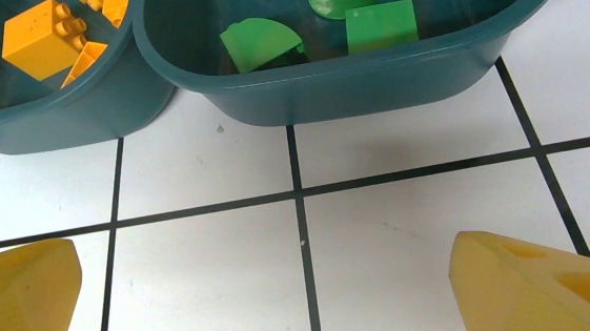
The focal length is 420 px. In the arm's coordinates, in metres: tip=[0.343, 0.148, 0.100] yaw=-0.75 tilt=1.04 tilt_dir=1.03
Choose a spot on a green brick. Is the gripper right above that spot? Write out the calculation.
Green brick: at (378, 26)
Where the gripper would land: (337, 300)
Offset right in the picture ≈ 0.036 m
Offset up in the picture ≈ 0.113 m
Picture right, in the arm's axes = (cos(yaw), sin(yaw)) = (cos(-0.75), sin(-0.75)) = (0.732, -0.682)
Picture up, in the arm's axes = (-sin(yaw), cos(yaw)) = (0.682, 0.732)
Move = offset right × picture right + offset up × picture up = 0.036 × (0.732, -0.682) + 0.113 × (0.682, 0.732) = (0.103, 0.058) m
Goal = tip + move = (0.343, 0.148) + (0.103, 0.058) = (0.446, 0.206) m
Length of the move = √(0.103² + 0.058²) = 0.118 m
Lined up (within 0.02 m)? 0.118 ≥ 0.02, so no
